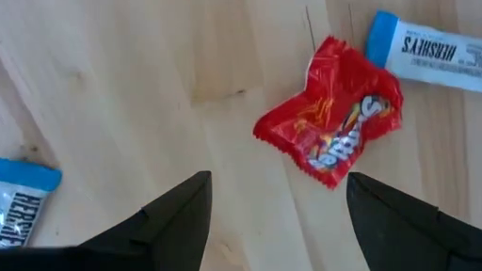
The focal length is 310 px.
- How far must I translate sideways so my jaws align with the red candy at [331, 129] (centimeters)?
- 3.2 cm to the right, roughly.
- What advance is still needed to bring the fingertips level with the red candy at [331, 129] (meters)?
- 0.060 m forward.
